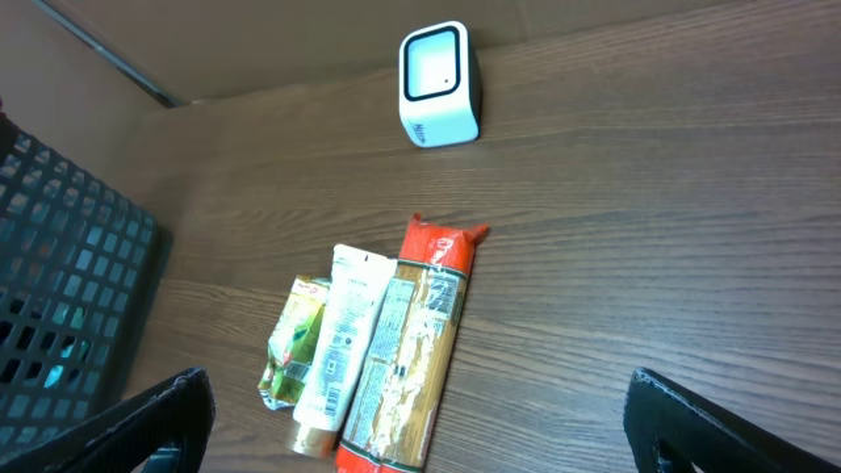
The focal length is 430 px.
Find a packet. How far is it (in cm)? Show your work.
Pixel: (293, 339)
Edges: (277, 409), (308, 277)
Apparent size = sqrt((308 - 277)**2 + (409 - 277)**2) = 136 px
Physical size ~ 14.1 cm
Depth = focal length * physical size / apparent size = 430 * 14.1 / 136 = 44.6 cm
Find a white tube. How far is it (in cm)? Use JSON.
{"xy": [363, 270], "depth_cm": 46.8}
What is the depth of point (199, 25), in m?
0.73
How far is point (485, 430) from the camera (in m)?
0.38
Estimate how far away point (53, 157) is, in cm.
54.8
